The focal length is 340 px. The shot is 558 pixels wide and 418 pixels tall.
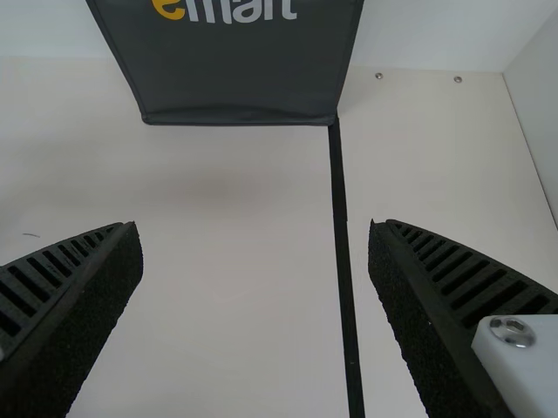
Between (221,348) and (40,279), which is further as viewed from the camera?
(221,348)

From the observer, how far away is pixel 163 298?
0.416 metres

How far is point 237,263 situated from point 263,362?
4.81 inches

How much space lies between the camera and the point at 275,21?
1.193ft

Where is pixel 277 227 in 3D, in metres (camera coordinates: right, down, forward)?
(-0.003, 0.026, 0.462)

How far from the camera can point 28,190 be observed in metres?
0.470

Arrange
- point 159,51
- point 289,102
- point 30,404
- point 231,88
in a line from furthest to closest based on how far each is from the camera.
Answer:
point 289,102, point 231,88, point 159,51, point 30,404

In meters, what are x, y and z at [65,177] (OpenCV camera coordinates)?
(-0.303, -0.045, 0.481)

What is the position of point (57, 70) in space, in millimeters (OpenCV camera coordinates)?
(-370, -231, 565)

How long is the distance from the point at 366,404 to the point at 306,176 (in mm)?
297

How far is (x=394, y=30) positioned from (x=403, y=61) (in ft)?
0.227

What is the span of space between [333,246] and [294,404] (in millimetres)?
193

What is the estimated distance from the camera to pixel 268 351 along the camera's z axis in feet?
1.299

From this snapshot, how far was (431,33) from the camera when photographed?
53.7 cm

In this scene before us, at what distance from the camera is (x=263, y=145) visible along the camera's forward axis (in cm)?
51.7

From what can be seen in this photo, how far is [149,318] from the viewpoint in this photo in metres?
0.405

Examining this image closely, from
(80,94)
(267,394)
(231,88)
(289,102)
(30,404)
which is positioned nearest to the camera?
(30,404)

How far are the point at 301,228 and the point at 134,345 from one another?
24.6 centimetres

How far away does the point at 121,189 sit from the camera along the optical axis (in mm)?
476

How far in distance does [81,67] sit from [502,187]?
2.296 feet

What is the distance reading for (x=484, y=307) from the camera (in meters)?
0.073

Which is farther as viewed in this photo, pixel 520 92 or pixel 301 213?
pixel 520 92

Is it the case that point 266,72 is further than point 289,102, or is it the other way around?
point 289,102
